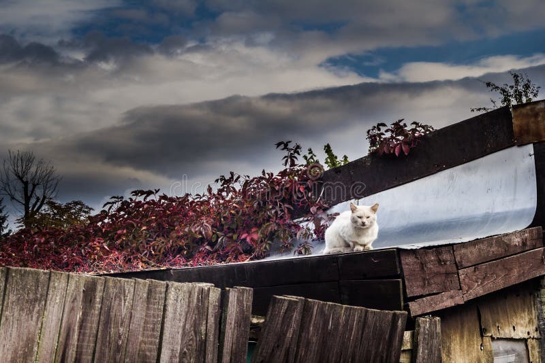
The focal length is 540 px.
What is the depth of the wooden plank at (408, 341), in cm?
392.6
